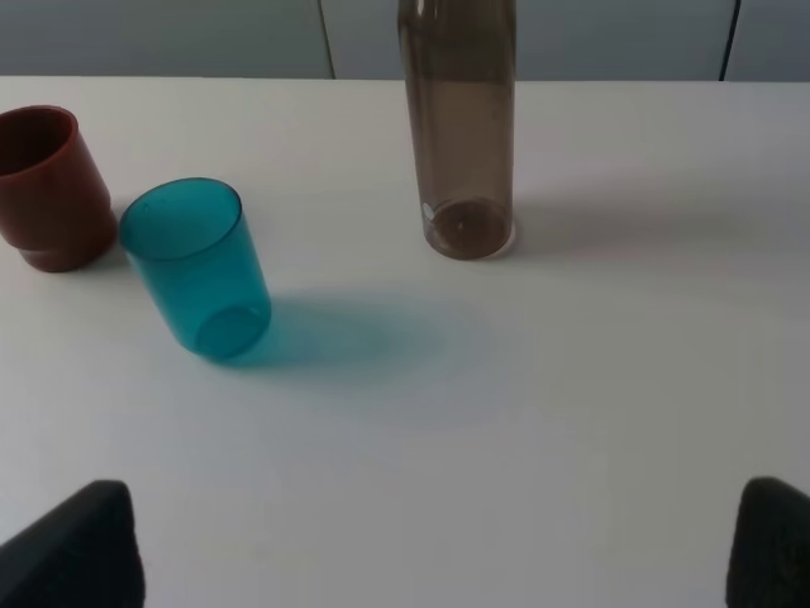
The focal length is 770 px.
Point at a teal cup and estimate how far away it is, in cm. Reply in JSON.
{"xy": [195, 266], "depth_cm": 41.4}
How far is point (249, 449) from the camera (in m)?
0.434
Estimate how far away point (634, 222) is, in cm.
52.1
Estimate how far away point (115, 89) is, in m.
0.677
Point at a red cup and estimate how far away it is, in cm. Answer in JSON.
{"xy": [44, 190], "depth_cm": 49.4}
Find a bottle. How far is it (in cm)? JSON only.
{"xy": [457, 128], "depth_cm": 43.3}
